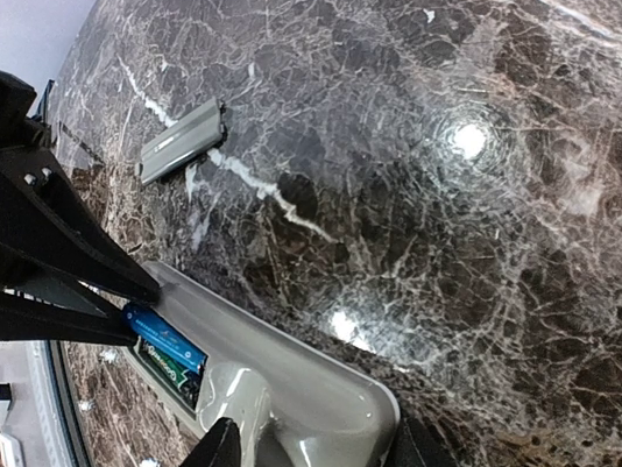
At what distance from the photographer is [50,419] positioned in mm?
280

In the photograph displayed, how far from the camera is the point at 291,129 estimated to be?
5.49 inches

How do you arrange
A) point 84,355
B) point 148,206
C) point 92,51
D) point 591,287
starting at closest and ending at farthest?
point 591,287, point 148,206, point 84,355, point 92,51

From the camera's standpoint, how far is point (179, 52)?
21.0cm

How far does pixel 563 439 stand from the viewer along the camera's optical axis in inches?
2.78

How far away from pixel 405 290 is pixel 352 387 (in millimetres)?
29

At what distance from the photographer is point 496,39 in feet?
0.311

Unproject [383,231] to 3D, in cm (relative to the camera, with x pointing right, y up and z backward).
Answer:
(2.0, 0.1, -11.0)

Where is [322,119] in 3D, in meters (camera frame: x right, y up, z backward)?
(0.004, 0.039, -0.131)

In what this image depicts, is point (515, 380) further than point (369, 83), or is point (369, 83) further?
point (369, 83)

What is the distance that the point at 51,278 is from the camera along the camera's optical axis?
13.4 cm

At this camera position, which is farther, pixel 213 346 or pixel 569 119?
pixel 213 346

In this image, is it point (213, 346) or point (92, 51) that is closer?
point (213, 346)

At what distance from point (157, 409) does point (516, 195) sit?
6.93 inches

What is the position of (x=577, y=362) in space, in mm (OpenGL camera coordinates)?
(60, -29, -73)

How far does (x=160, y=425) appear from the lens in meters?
0.168

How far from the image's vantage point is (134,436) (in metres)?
0.183

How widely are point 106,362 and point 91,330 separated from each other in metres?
0.107

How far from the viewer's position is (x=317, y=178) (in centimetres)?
12.9

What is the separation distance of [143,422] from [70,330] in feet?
0.282

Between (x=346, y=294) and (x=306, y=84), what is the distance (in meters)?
0.077

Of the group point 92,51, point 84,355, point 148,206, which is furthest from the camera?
point 92,51

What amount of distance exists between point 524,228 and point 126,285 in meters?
0.126
